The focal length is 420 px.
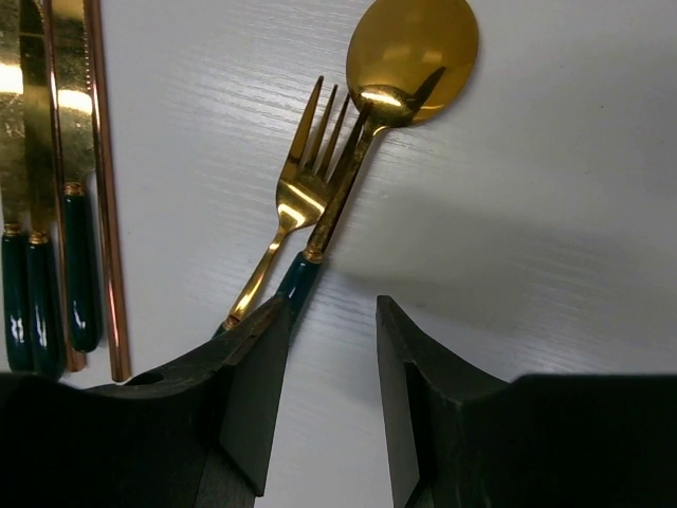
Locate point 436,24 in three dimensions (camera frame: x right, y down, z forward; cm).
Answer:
(2.8, -7.1, 12.9)

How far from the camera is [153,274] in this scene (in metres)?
0.193

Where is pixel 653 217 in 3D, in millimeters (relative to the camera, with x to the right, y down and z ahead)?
(99, -11, 133)

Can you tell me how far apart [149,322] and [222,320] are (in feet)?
0.137

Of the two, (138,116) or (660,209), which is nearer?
(660,209)

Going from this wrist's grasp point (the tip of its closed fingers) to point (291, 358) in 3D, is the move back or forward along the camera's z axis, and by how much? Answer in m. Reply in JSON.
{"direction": "forward", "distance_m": 0.036}

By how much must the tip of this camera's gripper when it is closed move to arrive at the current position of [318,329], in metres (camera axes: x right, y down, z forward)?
(-0.007, 0.014, 0.028)

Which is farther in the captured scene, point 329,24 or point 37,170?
point 37,170

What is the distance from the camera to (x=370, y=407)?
0.593 feet

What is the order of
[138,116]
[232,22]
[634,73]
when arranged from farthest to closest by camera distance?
[138,116], [232,22], [634,73]

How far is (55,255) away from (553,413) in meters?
0.239

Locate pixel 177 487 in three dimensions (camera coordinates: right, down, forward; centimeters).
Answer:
(-2.5, 3.5, 6.1)

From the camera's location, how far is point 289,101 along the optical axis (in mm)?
154

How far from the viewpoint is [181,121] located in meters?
0.169

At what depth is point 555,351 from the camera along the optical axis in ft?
0.502

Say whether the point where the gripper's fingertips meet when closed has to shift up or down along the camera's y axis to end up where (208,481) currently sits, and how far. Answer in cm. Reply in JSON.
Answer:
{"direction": "down", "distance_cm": 2.0}

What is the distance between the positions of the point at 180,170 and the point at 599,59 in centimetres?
15.8

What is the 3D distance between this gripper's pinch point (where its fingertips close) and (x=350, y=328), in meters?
0.028

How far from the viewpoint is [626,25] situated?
0.399 feet

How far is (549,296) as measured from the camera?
14.8cm

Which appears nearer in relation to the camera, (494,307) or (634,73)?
(634,73)

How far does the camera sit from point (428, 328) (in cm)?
16.4

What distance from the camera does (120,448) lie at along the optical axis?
47 mm

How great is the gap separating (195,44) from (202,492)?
0.153m

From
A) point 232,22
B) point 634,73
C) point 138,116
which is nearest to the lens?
point 634,73

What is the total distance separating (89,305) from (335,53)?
0.166 m
